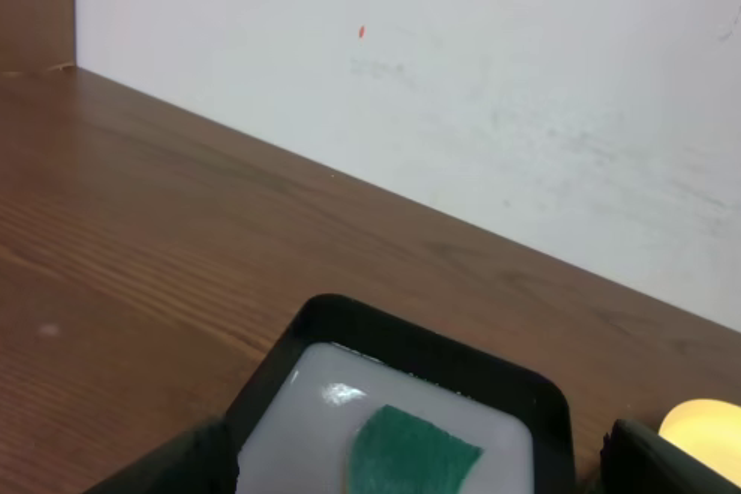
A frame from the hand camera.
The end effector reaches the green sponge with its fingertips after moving 0.01 m left, 0.13 m down and 0.11 m forward.
